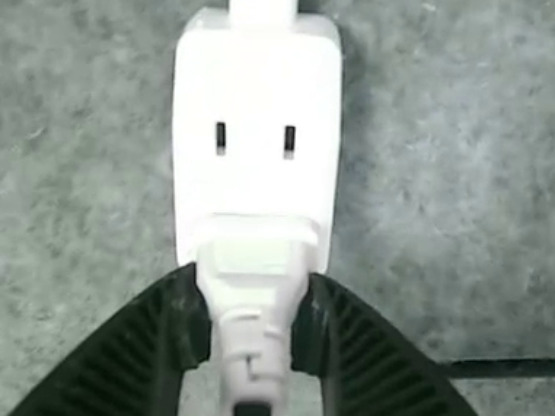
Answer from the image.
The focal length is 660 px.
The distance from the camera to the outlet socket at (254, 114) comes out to 11.3 centimetres.
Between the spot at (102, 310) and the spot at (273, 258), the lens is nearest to the spot at (273, 258).
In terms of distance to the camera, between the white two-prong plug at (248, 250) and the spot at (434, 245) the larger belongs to the spot at (434, 245).
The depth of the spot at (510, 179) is 13.0 centimetres.
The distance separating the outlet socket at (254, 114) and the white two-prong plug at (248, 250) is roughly 2.5 centimetres.
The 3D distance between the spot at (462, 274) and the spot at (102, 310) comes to 8.5 centimetres.
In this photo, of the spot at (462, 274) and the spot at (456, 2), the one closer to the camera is the spot at (456, 2).
